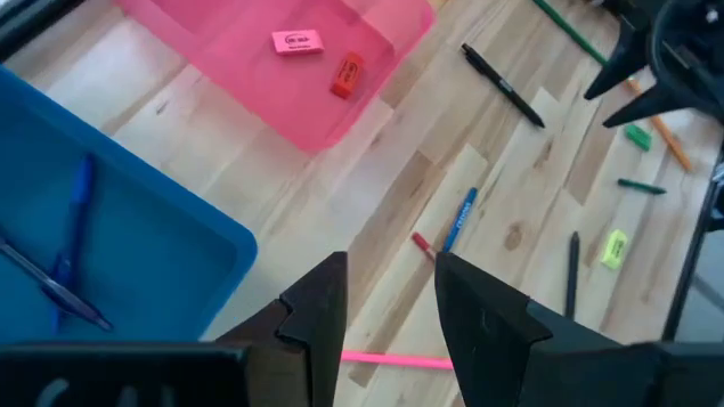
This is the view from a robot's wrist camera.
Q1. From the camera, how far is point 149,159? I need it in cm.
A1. 31.8

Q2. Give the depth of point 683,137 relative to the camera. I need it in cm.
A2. 55.7

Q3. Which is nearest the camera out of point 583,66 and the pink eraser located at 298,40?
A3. pink eraser located at 298,40

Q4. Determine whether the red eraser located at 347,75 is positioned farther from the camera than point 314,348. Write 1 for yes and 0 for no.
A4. 1

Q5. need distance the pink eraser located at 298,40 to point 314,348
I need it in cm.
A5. 37.1

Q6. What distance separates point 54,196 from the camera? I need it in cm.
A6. 29.0

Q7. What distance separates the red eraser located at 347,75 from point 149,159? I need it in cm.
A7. 20.4

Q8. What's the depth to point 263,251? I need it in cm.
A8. 33.5

